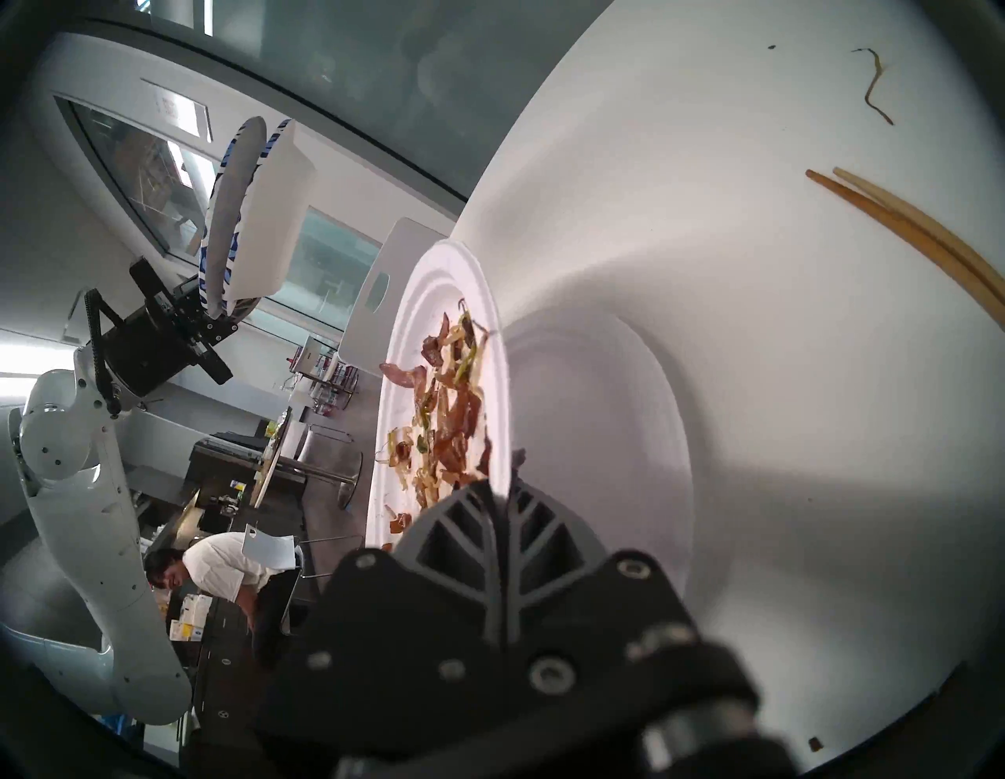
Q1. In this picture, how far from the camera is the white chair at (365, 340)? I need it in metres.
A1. about 1.021 metres

